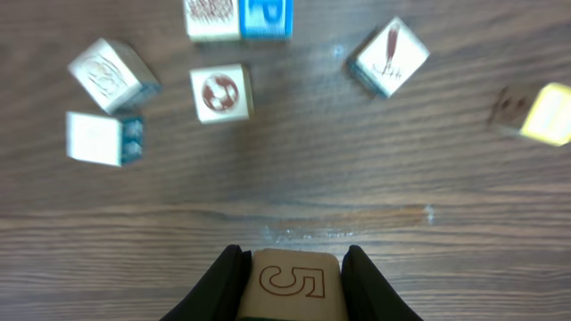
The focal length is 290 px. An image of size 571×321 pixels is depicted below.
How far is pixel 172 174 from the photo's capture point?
21.2 cm

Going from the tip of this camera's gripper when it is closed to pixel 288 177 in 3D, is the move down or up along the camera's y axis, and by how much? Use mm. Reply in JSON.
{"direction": "up", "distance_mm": 22}

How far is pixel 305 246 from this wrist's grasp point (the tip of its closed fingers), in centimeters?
13.5

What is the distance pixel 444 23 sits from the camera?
0.19 meters

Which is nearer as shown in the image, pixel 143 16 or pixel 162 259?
pixel 143 16

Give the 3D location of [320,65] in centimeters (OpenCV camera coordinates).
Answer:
(2.3, -6.4, 19.3)

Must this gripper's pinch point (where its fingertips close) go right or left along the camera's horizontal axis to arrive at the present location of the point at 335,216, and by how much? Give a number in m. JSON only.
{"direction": "right", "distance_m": 0.038}

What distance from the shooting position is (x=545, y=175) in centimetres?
20.8

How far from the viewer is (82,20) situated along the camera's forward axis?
188 millimetres

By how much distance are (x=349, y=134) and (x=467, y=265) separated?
144 millimetres

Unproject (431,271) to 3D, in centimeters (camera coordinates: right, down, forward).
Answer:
(11.5, 8.8, 22.9)

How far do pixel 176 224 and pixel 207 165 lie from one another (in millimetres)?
54

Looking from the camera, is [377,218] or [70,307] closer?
[377,218]

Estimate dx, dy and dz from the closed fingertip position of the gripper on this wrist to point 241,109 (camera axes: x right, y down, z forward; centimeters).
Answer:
(-2.6, -6.4, 7.6)

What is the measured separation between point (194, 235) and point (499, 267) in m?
0.24

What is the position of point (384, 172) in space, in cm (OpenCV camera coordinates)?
(7.1, 0.8, 21.0)

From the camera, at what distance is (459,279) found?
230mm

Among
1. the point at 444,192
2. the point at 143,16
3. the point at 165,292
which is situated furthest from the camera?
the point at 165,292

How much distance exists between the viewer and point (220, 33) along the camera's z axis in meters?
0.16

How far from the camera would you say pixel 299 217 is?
219mm

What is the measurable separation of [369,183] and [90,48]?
214 mm

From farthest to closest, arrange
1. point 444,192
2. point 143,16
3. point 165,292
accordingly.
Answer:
point 165,292, point 444,192, point 143,16

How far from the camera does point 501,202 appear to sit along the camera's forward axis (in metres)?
0.21

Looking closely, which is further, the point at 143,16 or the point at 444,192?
the point at 444,192

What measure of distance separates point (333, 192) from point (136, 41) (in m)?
0.17

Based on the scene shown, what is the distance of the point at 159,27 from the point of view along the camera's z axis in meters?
0.19

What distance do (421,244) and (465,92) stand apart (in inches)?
4.58
